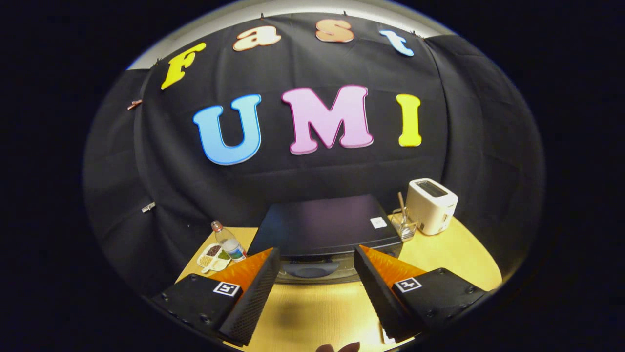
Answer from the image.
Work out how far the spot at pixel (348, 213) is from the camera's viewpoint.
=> 39.7 cm
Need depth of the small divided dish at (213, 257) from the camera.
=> 44.1 cm
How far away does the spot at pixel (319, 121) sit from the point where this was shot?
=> 60.5 cm
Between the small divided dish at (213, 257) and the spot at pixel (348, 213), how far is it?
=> 52.4 cm
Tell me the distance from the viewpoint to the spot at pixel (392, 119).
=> 63.2 cm
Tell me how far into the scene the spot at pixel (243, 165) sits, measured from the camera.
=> 63.4 cm
